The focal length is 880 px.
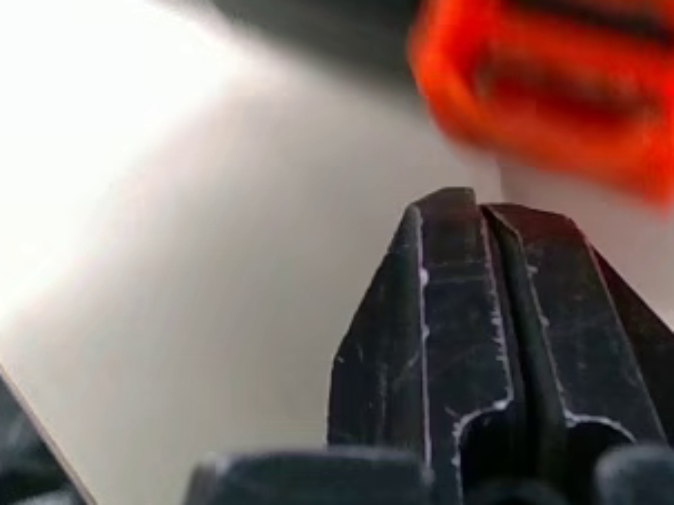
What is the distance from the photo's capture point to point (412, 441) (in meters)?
0.064

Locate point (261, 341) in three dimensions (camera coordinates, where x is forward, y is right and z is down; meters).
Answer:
(0.124, -0.010, 0.012)

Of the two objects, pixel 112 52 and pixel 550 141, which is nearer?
pixel 550 141

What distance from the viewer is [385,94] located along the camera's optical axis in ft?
0.433

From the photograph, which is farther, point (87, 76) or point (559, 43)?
point (87, 76)

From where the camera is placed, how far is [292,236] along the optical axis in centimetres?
12.8

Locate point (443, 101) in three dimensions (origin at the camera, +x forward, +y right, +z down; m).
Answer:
(0.086, 0.011, -0.015)

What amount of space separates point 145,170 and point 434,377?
0.275ft

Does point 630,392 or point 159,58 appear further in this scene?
point 159,58

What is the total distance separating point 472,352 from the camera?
0.071 m

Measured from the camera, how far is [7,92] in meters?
0.152

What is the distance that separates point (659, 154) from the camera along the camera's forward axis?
79 millimetres

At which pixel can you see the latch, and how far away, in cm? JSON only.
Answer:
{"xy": [575, 67], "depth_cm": 8.3}

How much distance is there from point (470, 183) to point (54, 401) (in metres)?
0.066

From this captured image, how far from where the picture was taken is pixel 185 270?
131 millimetres

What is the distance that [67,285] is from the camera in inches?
5.33
